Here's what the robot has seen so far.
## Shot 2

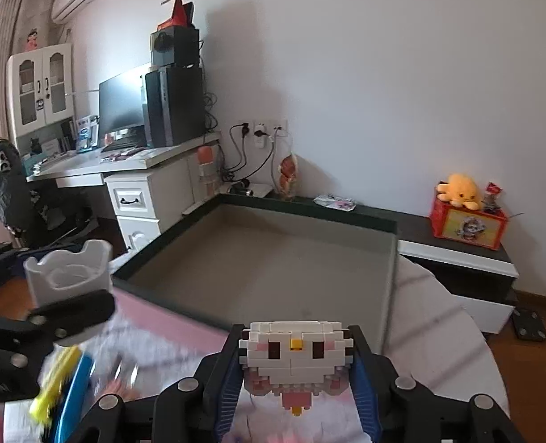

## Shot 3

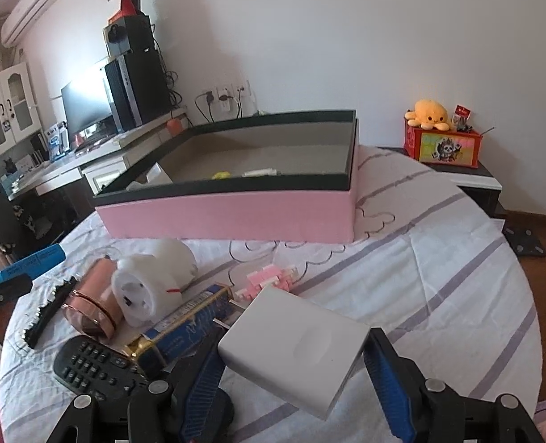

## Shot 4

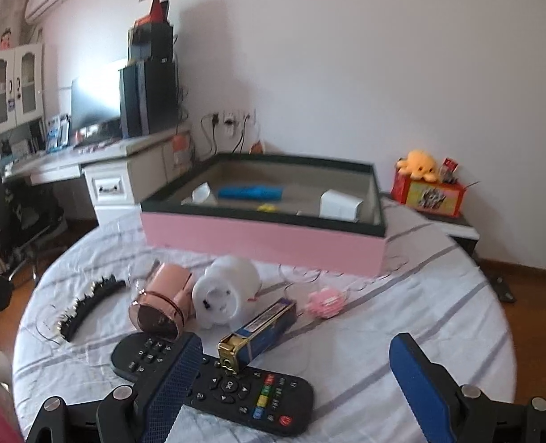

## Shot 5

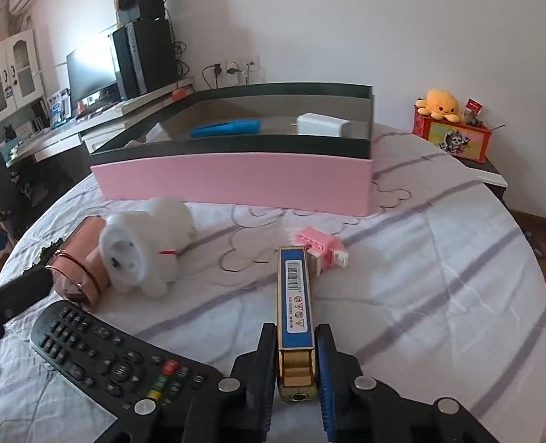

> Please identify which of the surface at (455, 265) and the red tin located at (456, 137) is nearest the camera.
the surface at (455, 265)
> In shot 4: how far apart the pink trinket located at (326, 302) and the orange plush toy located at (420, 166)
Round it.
44in
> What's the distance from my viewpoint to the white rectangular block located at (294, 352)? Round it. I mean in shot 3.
4in
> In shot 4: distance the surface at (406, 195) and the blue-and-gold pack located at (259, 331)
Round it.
46in
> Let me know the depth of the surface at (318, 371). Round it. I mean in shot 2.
3in
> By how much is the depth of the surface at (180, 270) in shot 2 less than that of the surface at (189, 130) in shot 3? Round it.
4in
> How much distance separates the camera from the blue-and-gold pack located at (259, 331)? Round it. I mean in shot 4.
7in
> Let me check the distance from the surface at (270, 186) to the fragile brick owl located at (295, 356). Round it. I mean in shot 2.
53in
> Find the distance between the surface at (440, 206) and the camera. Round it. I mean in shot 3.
9in
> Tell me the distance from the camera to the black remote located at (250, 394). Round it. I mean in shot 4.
6in
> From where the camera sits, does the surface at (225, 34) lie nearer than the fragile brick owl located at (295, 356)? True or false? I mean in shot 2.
false
